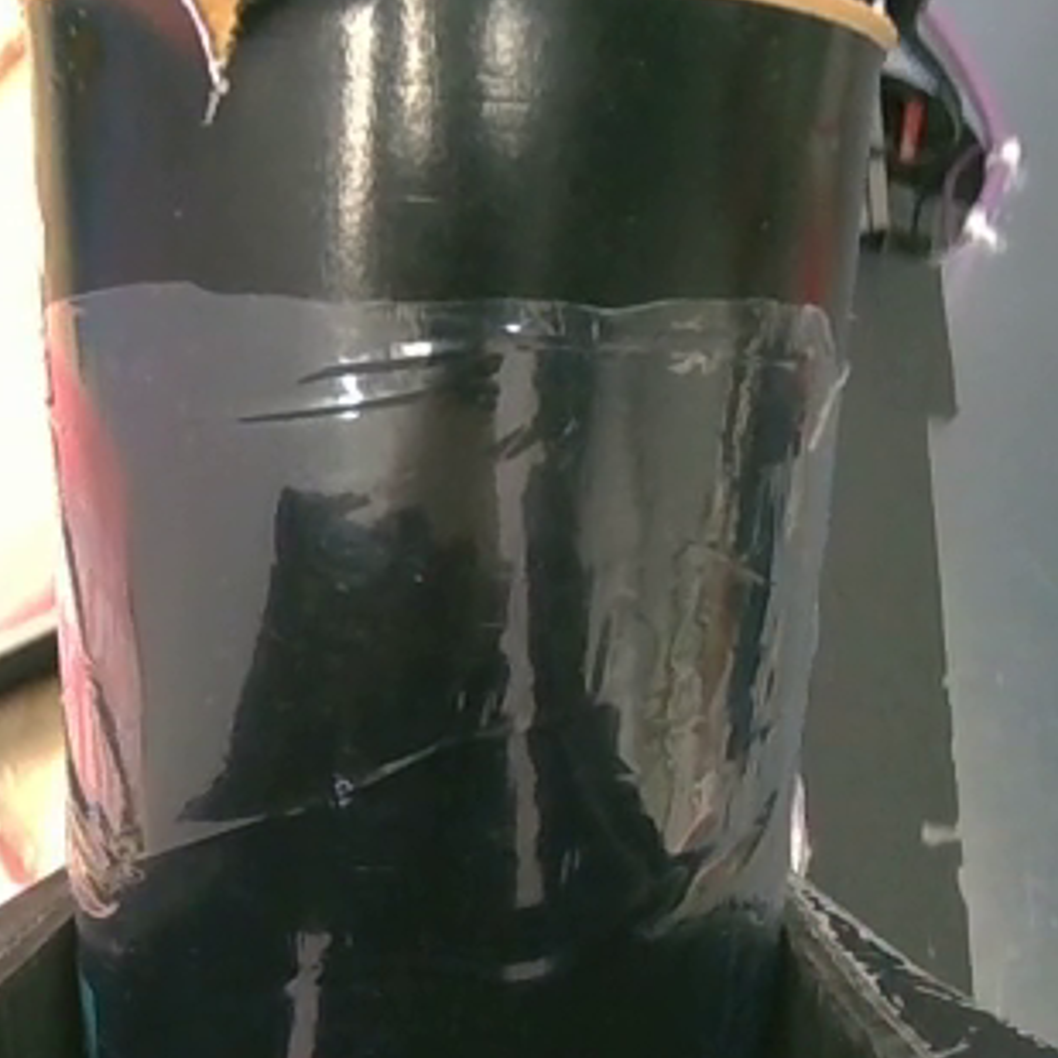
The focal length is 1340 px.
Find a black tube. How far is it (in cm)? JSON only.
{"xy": [457, 234], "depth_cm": 7.9}
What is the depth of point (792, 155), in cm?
8.7
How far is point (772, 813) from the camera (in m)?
0.11
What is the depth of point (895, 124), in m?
0.49
